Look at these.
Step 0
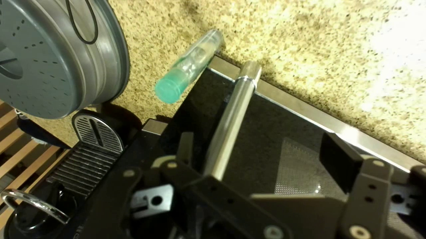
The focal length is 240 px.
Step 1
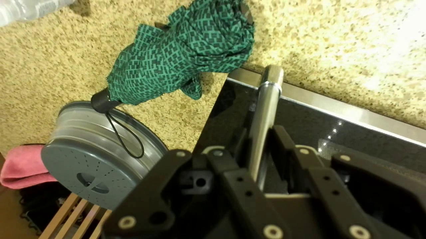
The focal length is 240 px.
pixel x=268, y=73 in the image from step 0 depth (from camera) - 30 cm.
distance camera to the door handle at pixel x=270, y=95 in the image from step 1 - 18 cm.
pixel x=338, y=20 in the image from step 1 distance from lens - 23 cm.
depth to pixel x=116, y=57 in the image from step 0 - 33 cm.
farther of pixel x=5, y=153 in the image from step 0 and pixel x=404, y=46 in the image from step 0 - Pixel x=5, y=153 in the image from step 0.
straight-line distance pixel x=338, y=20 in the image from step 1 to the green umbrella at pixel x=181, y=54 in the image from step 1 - 15 cm.
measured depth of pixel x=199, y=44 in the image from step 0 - 25 cm.
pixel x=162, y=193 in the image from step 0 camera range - 11 cm.
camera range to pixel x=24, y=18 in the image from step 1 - 25 cm.
